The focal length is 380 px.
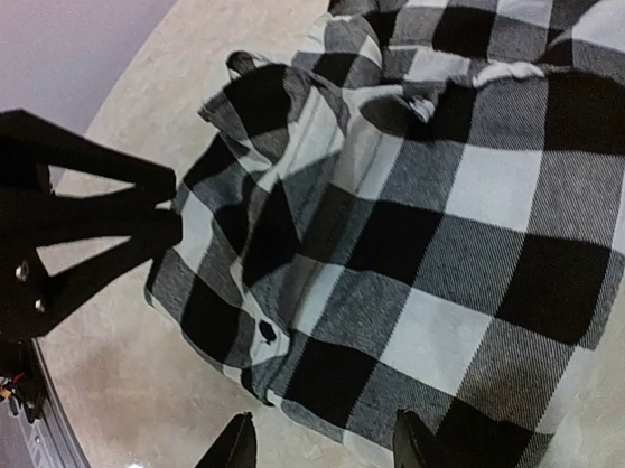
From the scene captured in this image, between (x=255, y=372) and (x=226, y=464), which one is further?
(x=255, y=372)

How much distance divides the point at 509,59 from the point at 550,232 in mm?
145

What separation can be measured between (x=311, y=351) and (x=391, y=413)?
5.0 centimetres

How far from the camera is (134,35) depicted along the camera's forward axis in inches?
20.80

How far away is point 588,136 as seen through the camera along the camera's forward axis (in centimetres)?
12.6

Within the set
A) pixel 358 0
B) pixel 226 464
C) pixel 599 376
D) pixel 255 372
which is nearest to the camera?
pixel 226 464

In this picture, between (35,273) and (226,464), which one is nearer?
(226,464)

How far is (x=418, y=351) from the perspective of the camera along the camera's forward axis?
0.511 ft

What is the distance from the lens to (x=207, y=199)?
240 millimetres

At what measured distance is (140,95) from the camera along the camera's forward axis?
449 millimetres

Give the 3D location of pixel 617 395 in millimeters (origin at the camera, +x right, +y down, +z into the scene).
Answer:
(149, 79, 133)

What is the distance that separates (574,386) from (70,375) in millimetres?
452

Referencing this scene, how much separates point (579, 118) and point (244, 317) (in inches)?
7.67

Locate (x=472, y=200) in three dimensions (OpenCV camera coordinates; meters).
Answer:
(0.071, -0.015, 0.161)

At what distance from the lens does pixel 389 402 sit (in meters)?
0.155

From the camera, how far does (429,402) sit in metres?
0.147

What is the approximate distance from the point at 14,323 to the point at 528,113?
23.1 centimetres

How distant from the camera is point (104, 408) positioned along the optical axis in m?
0.305

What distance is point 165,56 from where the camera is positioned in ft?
1.486

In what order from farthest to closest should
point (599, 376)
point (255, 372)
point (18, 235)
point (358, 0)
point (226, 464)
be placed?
1. point (358, 0)
2. point (255, 372)
3. point (599, 376)
4. point (18, 235)
5. point (226, 464)

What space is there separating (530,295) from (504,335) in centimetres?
1.9

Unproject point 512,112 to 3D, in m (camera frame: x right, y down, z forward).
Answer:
(0.091, -0.056, 0.153)

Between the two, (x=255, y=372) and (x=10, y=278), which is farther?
(x=255, y=372)
